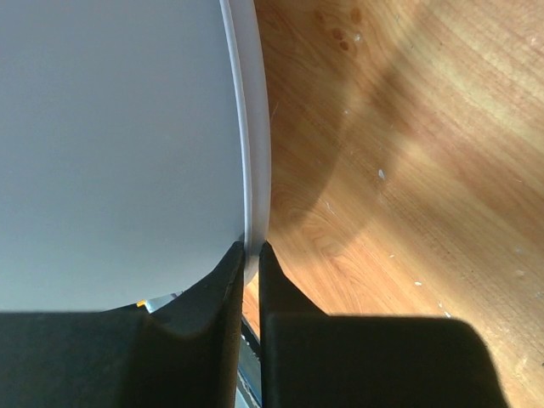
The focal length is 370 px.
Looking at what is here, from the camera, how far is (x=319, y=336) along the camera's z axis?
3.3cm

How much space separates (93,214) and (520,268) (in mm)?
148

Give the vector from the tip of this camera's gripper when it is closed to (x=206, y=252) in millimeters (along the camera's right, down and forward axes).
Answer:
(-19, 1, 1)

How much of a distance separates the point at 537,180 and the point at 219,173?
0.317 ft

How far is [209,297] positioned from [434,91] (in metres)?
0.092

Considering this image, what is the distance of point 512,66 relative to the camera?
9.5cm

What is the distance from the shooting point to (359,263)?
0.578ft

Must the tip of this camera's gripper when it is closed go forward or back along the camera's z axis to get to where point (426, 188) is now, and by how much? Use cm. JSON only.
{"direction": "back", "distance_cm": 1.9}

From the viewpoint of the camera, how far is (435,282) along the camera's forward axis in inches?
5.61

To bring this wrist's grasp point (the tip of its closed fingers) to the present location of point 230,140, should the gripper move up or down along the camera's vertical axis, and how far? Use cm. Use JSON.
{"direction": "up", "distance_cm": 4.0}

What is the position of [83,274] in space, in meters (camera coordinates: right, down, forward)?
(-0.078, 0.029, 0.150)

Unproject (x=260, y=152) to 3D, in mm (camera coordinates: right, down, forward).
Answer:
(-4, -17, 121)

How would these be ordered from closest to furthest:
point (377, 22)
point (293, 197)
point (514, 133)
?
point (514, 133) → point (377, 22) → point (293, 197)

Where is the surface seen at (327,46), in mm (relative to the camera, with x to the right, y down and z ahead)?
(22, -62, 143)

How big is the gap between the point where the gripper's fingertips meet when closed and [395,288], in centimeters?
6.7

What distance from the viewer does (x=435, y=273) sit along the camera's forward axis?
0.462ft

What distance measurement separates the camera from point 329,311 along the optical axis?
0.215 meters

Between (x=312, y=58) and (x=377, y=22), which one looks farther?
(x=312, y=58)

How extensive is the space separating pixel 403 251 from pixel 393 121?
5.4cm

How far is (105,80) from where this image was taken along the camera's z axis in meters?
0.116

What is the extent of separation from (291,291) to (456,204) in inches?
2.67

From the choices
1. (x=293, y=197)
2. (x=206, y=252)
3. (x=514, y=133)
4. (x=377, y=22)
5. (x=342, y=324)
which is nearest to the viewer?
(x=342, y=324)

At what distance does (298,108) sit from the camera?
171 millimetres

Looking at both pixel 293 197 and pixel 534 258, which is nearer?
pixel 534 258

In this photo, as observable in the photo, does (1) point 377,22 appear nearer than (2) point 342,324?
No

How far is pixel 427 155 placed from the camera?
125 mm
